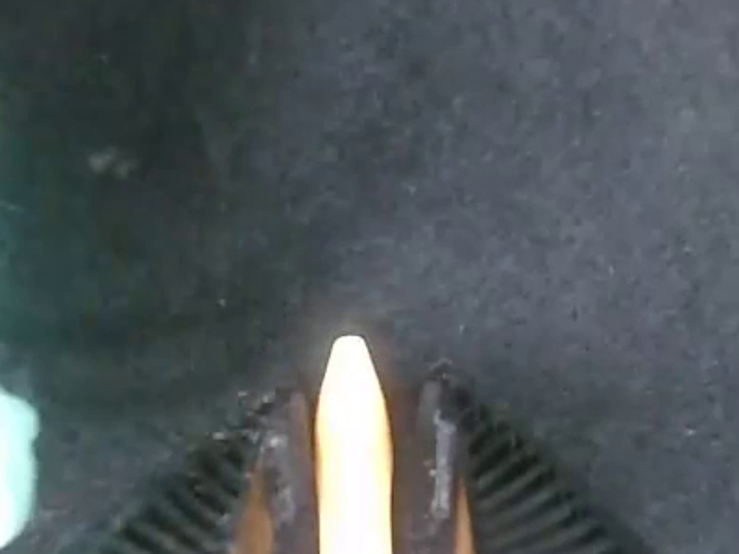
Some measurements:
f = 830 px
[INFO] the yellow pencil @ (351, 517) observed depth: 12.3 cm.
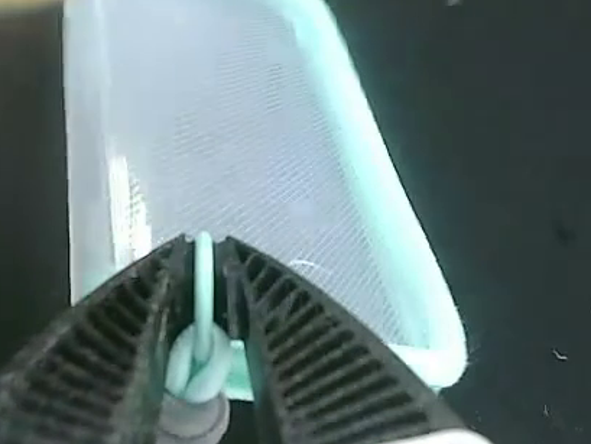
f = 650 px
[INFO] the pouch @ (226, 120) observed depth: 25.4 cm.
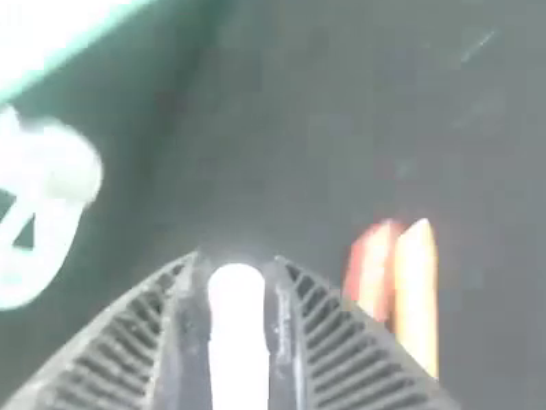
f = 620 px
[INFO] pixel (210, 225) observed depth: 24.8 cm.
